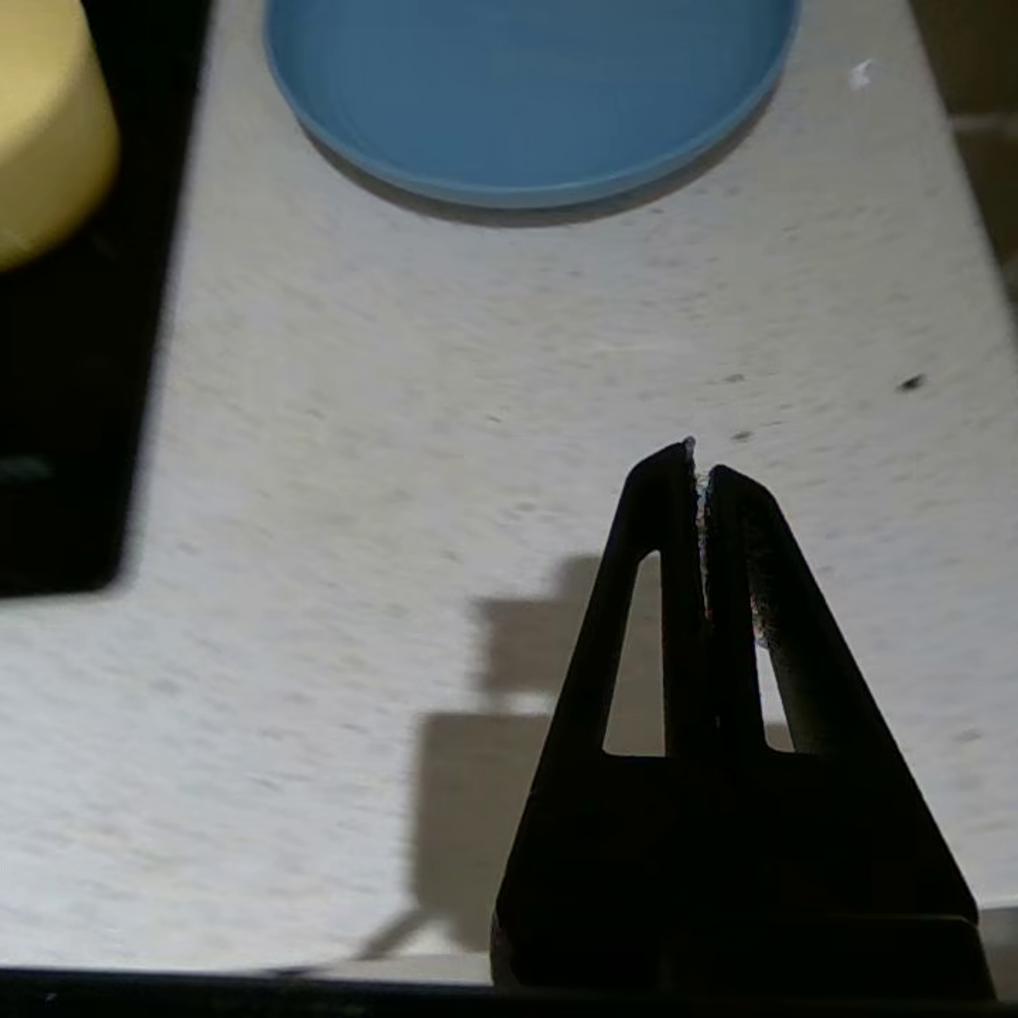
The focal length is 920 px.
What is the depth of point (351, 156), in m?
0.320
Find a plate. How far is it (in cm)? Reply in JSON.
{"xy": [529, 85], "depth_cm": 35.4}
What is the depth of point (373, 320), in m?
0.316
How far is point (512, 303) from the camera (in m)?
0.318
